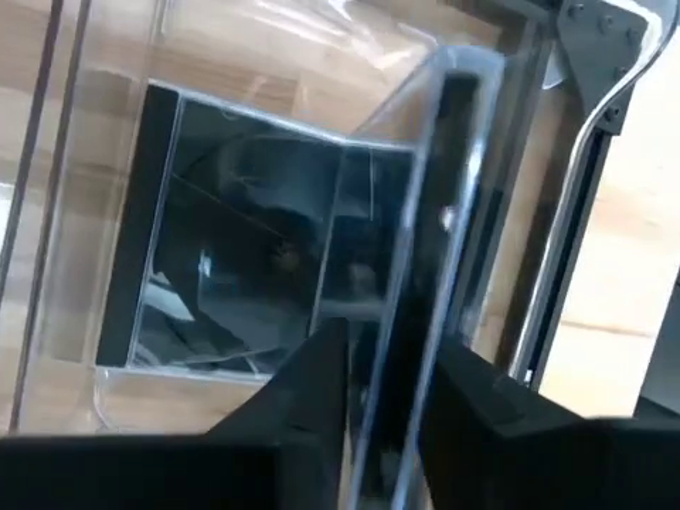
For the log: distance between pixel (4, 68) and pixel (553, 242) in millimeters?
283
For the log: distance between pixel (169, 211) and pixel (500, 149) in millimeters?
176
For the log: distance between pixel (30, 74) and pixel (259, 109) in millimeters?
93
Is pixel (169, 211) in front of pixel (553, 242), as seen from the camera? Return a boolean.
true
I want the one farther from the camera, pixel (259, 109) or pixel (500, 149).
pixel (500, 149)
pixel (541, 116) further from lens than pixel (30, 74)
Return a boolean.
true
